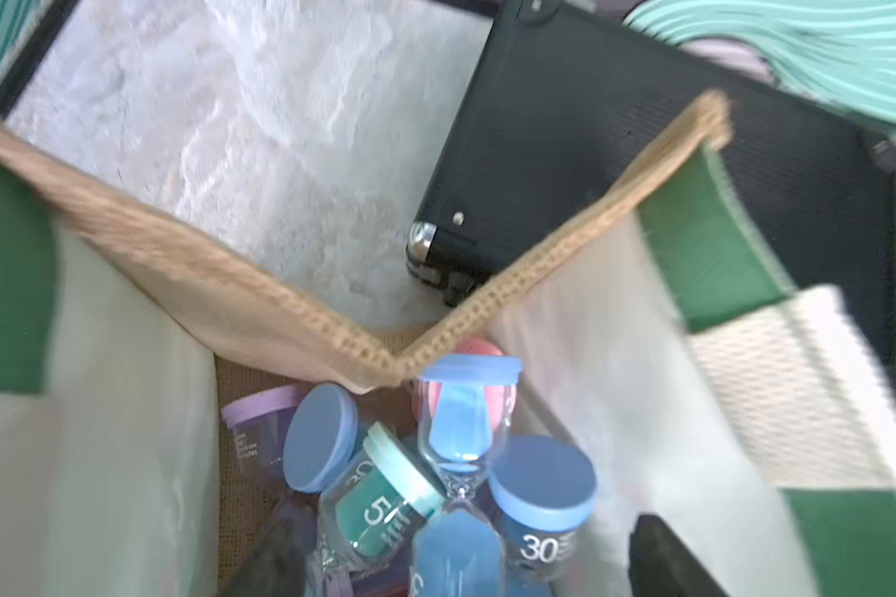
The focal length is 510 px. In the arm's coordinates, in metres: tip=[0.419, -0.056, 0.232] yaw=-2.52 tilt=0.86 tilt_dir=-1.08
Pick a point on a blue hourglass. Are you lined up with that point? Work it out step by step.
Blue hourglass: at (457, 563)
Going straight down, the gripper lands at: (424, 496)
Offset right in the picture ≈ 0.012 m
Offset up in the picture ≈ -0.020 m
Picture right, in the arm's axes = (cos(yaw), sin(yaw)) = (cos(-2.52), sin(-2.52)) = (-0.813, -0.582)
Picture up, in the arm's axes = (-sin(yaw), cos(yaw)) = (0.582, -0.813)
Move = offset right * picture right + offset up * picture up = 0.012 * (-0.813, -0.582) + (-0.020) * (0.582, -0.813) = (-0.021, 0.009) m
New position = tip + move = (0.419, -0.056) + (-0.021, 0.009) = (0.398, -0.047) m
Distance to move = sqrt((-0.021)^2 + 0.009^2) = 0.023 m
Lined up (within 0.02 m)? 0.023 >= 0.02, so no
